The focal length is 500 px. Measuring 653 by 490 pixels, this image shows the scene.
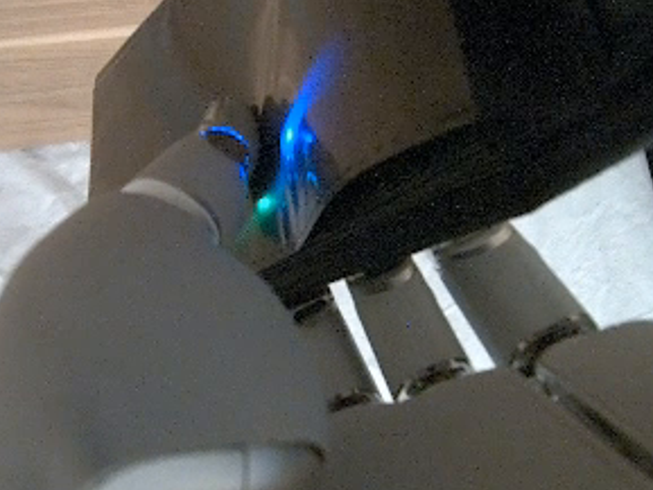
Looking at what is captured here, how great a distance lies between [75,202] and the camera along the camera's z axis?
1.536 feet

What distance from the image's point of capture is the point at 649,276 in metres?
0.634

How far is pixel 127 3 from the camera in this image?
1.032 ft

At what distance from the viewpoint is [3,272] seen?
1.410ft

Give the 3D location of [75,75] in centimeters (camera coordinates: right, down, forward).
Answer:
(-19.7, -12.3, 36.9)

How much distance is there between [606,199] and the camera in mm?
639

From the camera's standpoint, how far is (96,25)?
12.78 inches

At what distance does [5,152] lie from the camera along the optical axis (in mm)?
450

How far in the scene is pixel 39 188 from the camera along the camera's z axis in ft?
1.501

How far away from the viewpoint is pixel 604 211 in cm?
63.9
